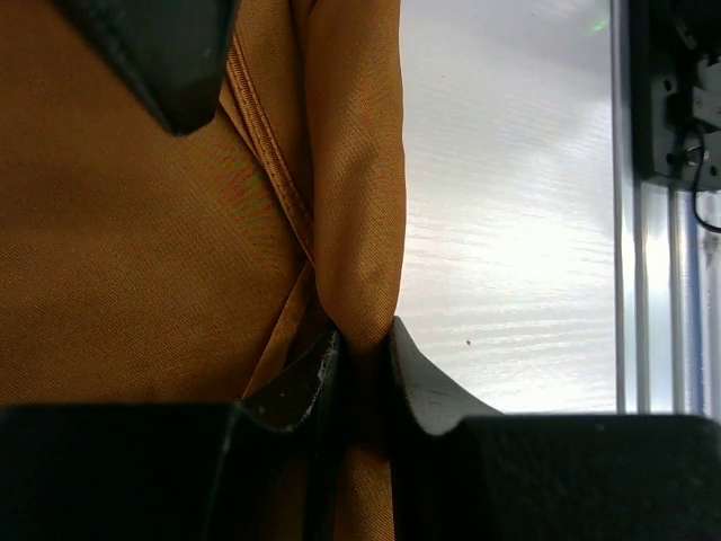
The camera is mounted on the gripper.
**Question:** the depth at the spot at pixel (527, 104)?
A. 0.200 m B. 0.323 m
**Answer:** A.

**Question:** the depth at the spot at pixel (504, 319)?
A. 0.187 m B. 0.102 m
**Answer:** A.

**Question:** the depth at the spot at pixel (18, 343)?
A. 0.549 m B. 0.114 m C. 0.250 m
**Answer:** B.

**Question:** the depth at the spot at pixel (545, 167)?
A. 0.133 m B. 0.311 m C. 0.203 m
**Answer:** C.

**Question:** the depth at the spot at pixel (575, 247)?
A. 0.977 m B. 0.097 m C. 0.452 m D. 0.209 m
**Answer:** D.

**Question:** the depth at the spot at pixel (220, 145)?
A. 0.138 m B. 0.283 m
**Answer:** A.

